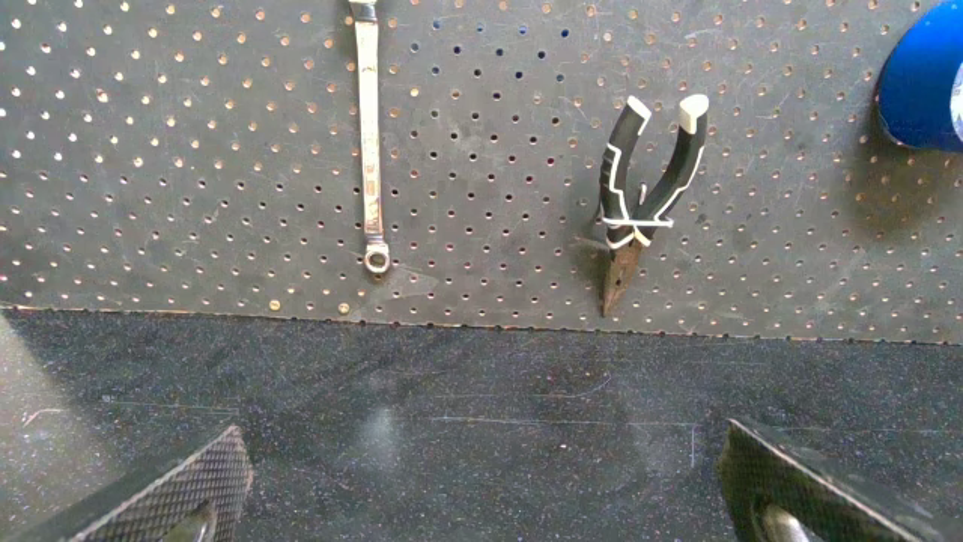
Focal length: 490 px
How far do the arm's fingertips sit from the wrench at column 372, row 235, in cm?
approx 27.0 cm
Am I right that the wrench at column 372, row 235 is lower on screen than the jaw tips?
No.
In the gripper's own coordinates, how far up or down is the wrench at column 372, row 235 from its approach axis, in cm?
The gripper should go 5.8 cm down.
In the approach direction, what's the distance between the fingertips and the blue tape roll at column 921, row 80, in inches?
Still 10.1 in.
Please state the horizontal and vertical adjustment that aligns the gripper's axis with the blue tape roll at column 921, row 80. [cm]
You'd move 25.2 cm right and 4.7 cm up.
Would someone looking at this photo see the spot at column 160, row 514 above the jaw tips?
No.
